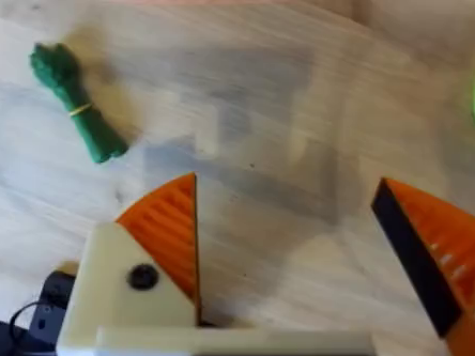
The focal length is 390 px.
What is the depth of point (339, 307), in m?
0.357
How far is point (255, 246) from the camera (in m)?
0.347
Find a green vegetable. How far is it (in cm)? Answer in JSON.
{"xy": [77, 102], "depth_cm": 31.5}
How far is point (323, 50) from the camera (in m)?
0.321
